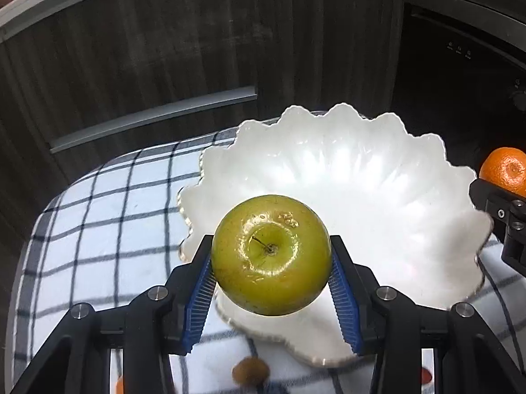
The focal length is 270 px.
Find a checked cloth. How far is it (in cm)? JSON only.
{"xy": [107, 239], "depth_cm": 27.1}
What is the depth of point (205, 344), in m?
0.193
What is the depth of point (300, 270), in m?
0.086
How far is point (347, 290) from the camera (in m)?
0.078
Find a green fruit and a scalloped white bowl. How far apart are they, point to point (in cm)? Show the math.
Green fruit: pixel (270, 253), depth ≈ 8.8 cm
Scalloped white bowl: pixel (382, 187), depth ≈ 30.2 cm
Gap across the image ≈ 13.0 cm
Depth gap = 30.2 - 8.8 = 21.4 cm
Straight-line distance = √(gap across the image² + depth gap²) = √(13.0² + 21.4²) = 25.0 cm
